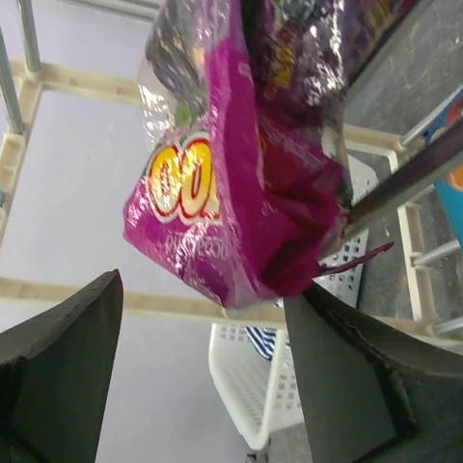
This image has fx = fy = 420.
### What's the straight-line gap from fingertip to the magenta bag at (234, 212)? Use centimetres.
5.4 centimetres

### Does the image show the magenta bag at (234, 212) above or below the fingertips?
above

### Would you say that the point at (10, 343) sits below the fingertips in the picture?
yes

